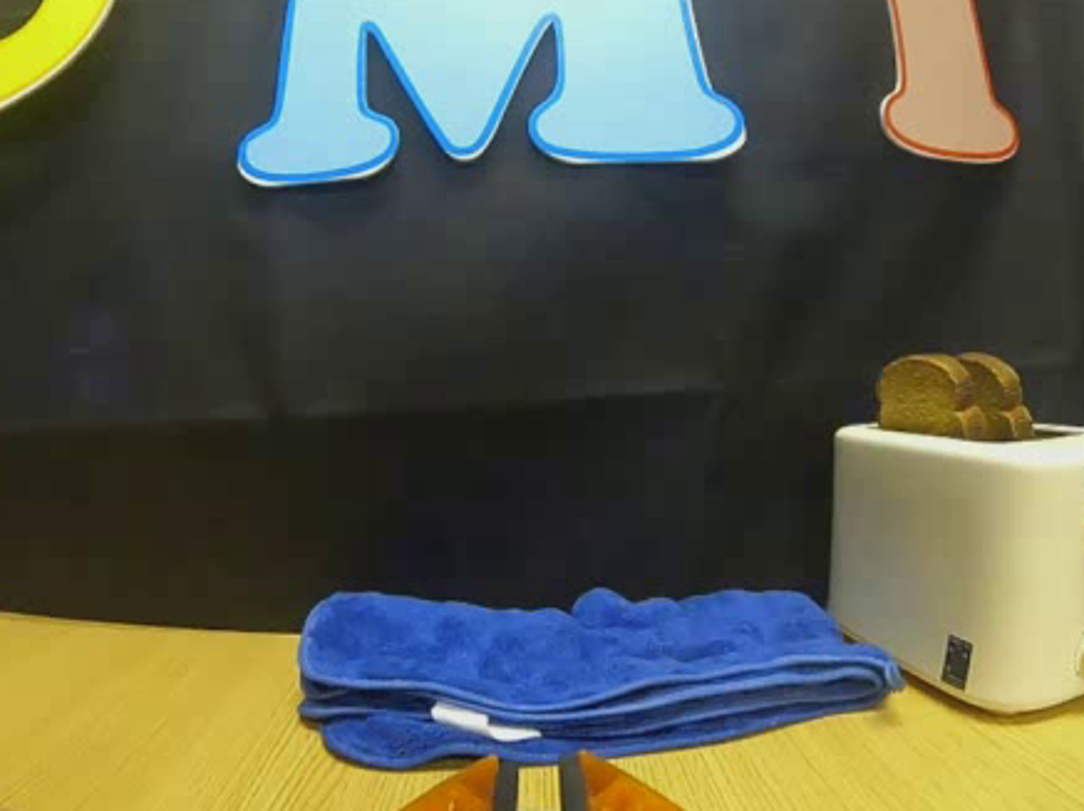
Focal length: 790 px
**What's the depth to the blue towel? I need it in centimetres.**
around 40.0 centimeters

